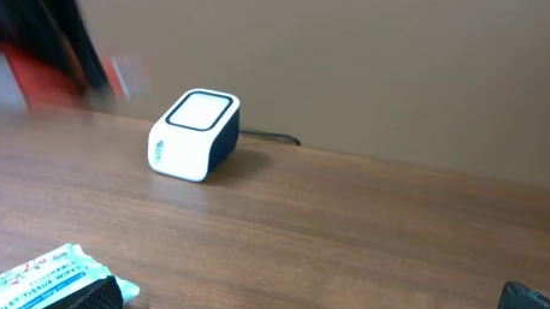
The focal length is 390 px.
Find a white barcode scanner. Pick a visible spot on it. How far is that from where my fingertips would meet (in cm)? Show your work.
Where the fingertips would meet: pixel (308, 299), depth ≈ 9.5 cm
White barcode scanner: pixel (194, 134), depth ≈ 49.5 cm
Ahead = object depth − fingertip depth = 49.5 − 9.5 = 40.0 cm
Right of the fingertips ≈ -14.5 cm
Down from the fingertips ≈ -6.3 cm
Total distance = √(ahead² + right² + down²) = √(40.0² + (-14.5)² + (-6.3)²) = 43.0 cm
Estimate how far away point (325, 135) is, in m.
0.641
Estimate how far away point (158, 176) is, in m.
0.513
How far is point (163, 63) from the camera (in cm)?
64.2
